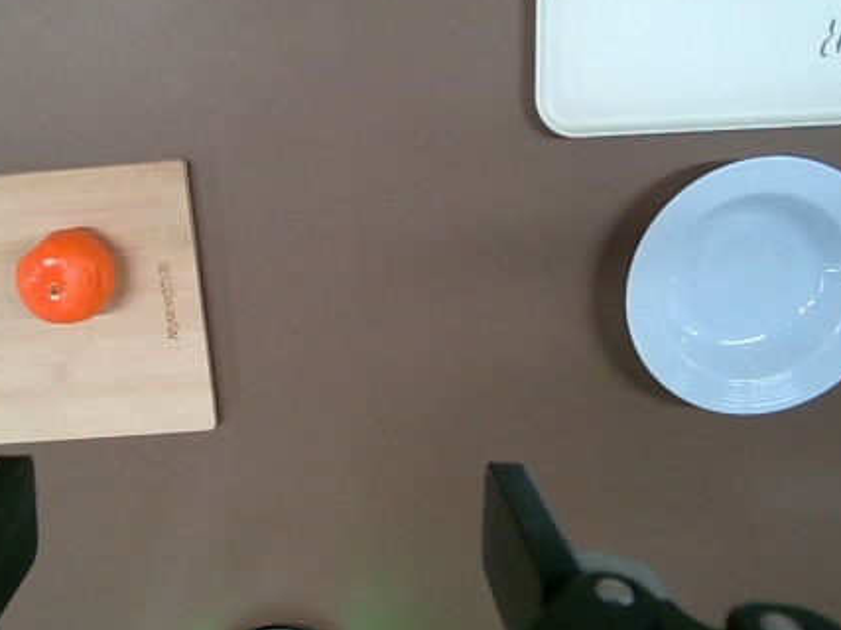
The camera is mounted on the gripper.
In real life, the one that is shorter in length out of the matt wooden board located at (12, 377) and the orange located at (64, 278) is the orange.
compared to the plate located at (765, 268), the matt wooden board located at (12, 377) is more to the left in this shot.
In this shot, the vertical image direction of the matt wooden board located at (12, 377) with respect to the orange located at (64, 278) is down.
